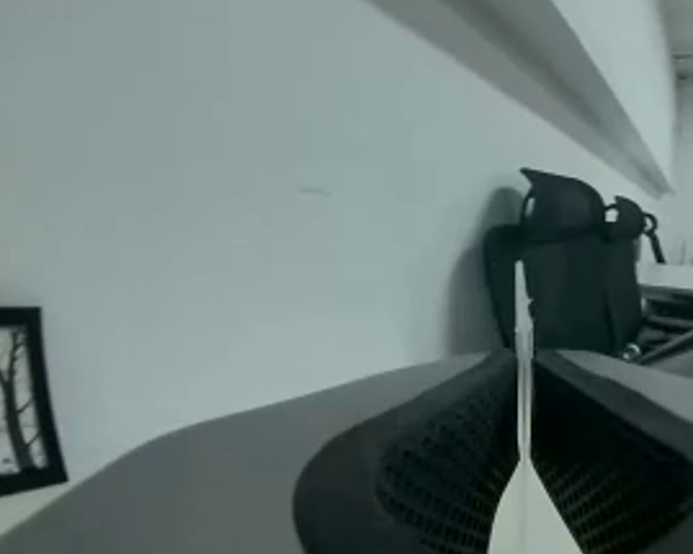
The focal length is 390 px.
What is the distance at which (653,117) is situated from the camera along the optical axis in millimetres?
1631

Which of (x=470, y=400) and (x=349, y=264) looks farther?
(x=349, y=264)

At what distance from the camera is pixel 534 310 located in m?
0.810

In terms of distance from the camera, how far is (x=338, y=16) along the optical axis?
47.3 cm

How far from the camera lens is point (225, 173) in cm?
44.6

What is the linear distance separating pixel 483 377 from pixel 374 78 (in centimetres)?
54.4

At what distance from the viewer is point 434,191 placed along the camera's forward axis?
0.683 m

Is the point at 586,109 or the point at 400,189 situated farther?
the point at 586,109

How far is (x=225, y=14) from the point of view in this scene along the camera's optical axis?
1.278 ft

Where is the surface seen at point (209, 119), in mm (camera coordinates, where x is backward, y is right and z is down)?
(-419, -154, -156)

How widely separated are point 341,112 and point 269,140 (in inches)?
4.55

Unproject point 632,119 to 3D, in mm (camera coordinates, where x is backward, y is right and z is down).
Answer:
(-1188, 1129, -607)

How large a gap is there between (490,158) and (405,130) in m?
0.288

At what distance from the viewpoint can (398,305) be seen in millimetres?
676

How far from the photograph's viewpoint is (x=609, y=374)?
8.5cm

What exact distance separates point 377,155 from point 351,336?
27.0 centimetres

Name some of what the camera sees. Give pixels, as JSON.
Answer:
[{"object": "card", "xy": [519, 315]}]

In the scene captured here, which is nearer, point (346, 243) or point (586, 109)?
point (346, 243)
